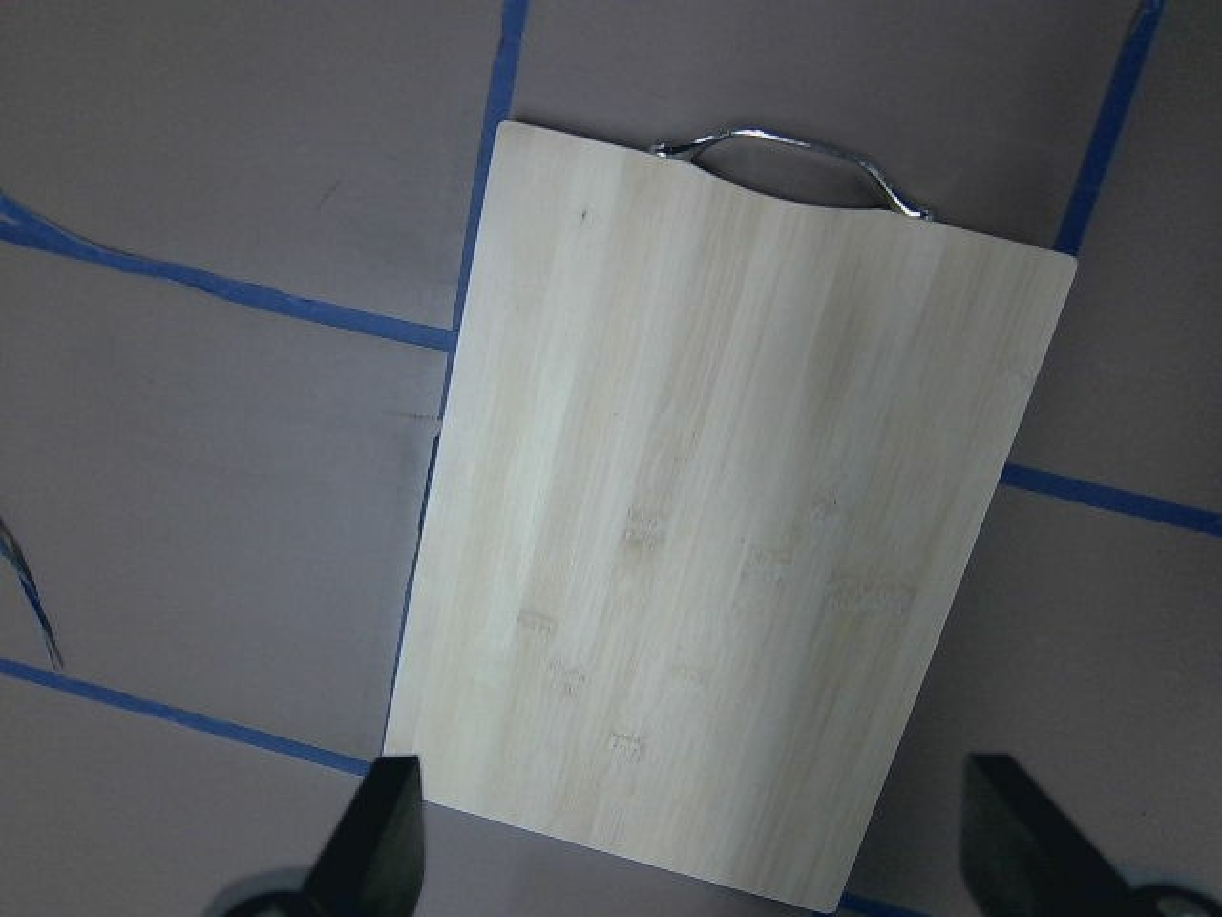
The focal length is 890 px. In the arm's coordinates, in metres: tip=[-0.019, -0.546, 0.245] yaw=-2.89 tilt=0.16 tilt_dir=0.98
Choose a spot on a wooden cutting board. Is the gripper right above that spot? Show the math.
Wooden cutting board: at (732, 419)
Where the gripper would land: (712, 472)
Offset right in the image: about 0.008 m
Offset up in the image: about 0.024 m
Image right, in the arm's axes = (cos(yaw), sin(yaw)) = (cos(-2.89), sin(-2.89)) = (-0.969, -0.249)
Image up, in the arm's axes = (-sin(yaw), cos(yaw)) = (0.249, -0.969)
Move = offset right * image right + offset up * image up = 0.008 * (-0.969, -0.249) + 0.024 * (0.249, -0.969) = (-0.002, -0.025) m
Target = tip + move = (-0.019, -0.546) + (-0.002, -0.025) = (-0.021, -0.571) m
Distance to move = sqrt((-0.002)^2 + (-0.025)^2) = 0.025 m
Lined up (within 0.02 m)? 0.025 >= 0.02, so no
